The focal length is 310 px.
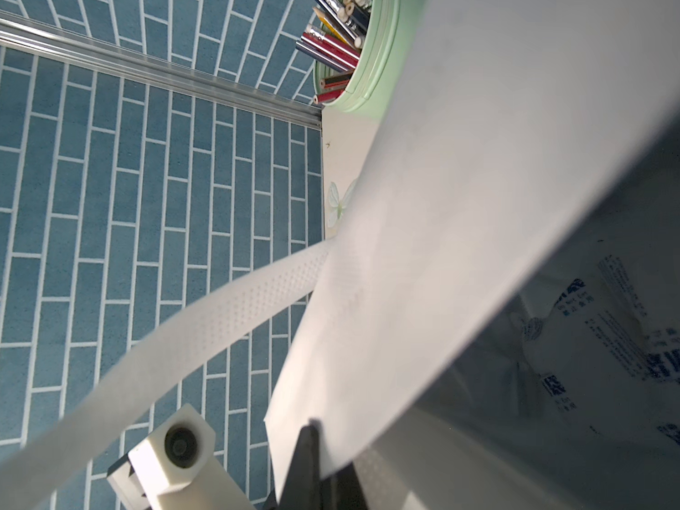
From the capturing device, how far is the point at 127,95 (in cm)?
53.6

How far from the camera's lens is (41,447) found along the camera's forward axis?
0.267ft

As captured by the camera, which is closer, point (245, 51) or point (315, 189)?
point (245, 51)

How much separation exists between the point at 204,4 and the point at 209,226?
331mm

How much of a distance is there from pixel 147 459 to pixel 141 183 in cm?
51.1

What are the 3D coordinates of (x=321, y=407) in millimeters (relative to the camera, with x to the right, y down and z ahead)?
(-6, 43, 92)

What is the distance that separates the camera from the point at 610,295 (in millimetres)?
203

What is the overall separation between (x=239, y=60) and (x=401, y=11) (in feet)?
1.456

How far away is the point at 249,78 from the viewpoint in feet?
2.021

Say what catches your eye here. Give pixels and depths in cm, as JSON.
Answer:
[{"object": "ice pack", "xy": [628, 338], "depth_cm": 19.5}]

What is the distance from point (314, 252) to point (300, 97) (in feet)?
2.205

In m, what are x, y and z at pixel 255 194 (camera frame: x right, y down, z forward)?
(-0.181, -0.117, 0.636)

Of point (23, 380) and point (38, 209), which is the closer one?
point (23, 380)

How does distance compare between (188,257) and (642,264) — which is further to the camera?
(188,257)

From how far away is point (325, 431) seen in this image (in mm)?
87

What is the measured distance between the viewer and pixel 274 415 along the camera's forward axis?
11.2 centimetres

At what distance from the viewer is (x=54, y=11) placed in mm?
445

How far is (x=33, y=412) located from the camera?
404 millimetres
